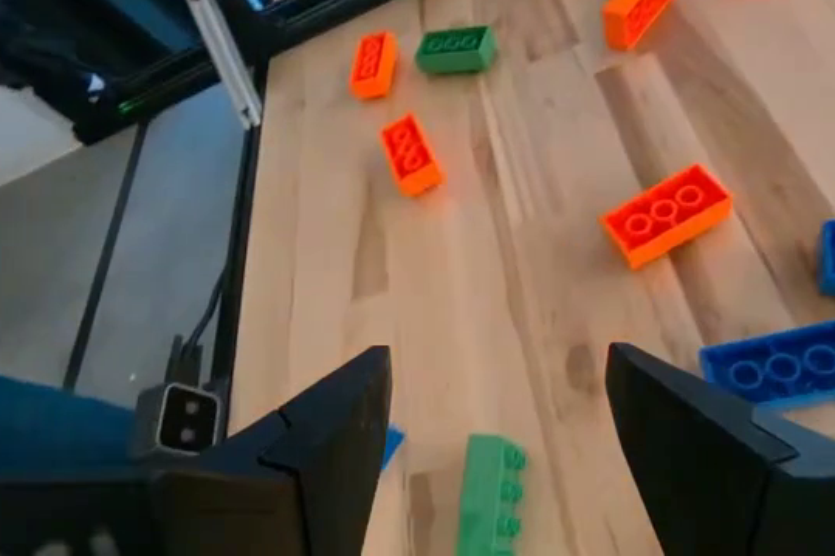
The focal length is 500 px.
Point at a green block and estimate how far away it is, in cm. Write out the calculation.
Pixel: (488, 493)
Endpoints: (460, 493), (520, 499)
Span in pixels = √((520 - 460)² + (499 - 493)²) = 60 px
Physical span ≈ 3.1 cm
Depth = focal length × physical span / span in pixels = 500 × 3.1 / 60 = 25.8 cm
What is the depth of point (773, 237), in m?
0.279
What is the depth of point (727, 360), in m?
0.241
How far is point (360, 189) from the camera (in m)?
0.419
